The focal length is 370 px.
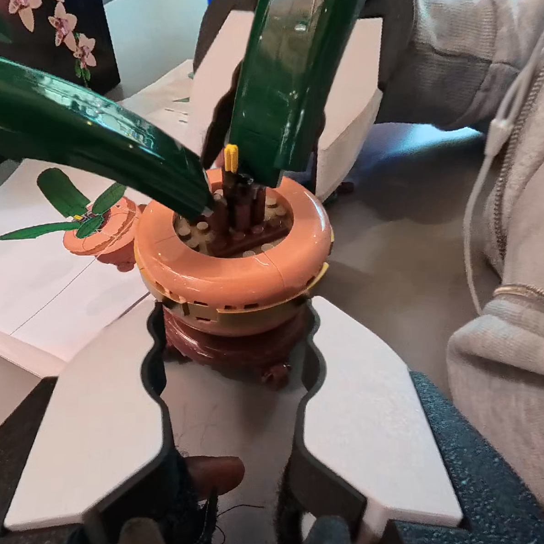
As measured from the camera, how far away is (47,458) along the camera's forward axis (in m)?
0.062

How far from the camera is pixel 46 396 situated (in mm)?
77

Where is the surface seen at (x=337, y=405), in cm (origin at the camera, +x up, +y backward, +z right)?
(-3.0, -8.0, 1.4)

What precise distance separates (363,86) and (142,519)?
189 mm

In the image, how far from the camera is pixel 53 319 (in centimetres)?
19.6

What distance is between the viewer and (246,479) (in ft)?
0.479

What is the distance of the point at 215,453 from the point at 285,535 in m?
0.043

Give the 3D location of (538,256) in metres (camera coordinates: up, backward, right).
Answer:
(0.004, -0.168, 0.109)

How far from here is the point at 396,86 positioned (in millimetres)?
282

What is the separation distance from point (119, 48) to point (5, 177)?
0.908 ft

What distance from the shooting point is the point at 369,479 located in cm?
6.4

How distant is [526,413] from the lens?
0.468 ft

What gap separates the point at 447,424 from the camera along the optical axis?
0.078 metres

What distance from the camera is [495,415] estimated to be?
6.05 inches

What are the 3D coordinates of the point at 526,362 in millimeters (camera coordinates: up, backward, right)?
(-34, -137, 89)

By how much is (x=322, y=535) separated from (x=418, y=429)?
32mm
